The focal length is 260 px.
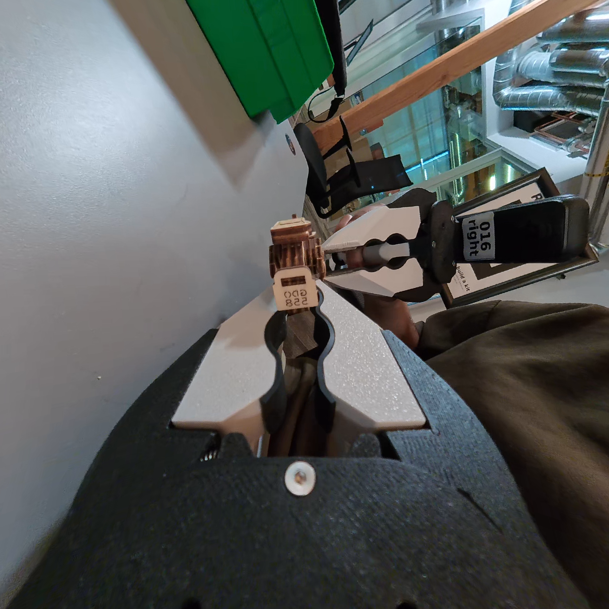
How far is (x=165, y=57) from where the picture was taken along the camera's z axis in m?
0.176

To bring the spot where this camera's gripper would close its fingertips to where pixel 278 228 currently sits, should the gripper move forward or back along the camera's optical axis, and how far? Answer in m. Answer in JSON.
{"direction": "back", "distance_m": 0.047}

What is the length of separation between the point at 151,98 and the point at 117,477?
0.635ft

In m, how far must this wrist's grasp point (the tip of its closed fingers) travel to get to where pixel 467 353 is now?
0.231

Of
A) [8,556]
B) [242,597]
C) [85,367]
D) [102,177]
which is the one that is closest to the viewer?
[242,597]

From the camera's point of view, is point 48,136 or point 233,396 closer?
point 233,396

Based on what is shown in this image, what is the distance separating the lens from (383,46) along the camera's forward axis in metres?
4.648

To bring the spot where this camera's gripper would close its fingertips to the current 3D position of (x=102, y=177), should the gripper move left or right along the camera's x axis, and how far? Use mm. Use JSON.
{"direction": "left", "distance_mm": 87}

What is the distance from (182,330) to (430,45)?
6154 mm

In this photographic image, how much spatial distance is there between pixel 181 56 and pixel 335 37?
1.432 metres

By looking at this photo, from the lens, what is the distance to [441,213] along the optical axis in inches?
8.64

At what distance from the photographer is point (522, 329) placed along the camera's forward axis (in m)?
0.282

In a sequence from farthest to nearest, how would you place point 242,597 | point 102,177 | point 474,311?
1. point 474,311
2. point 102,177
3. point 242,597

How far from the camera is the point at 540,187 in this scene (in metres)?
0.595

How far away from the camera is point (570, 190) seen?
2396 millimetres

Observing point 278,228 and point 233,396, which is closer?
point 233,396

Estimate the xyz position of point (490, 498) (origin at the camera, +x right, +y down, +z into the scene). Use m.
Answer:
(0.037, 0.039, 0.051)

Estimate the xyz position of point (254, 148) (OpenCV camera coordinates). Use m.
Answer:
(-0.055, -0.171, 0.280)

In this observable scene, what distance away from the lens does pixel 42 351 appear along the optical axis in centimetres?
7.6

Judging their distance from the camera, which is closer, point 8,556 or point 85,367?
point 8,556

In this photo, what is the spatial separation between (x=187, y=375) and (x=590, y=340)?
1.139ft

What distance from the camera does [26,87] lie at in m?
0.093

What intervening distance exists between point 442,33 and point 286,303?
597.7cm

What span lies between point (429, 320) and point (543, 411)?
0.216 metres

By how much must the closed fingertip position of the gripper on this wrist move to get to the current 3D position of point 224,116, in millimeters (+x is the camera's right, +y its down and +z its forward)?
(-73, -158, 82)

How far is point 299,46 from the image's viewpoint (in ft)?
0.786

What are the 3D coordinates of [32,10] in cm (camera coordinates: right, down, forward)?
(-10.9, -11.8, 10.3)
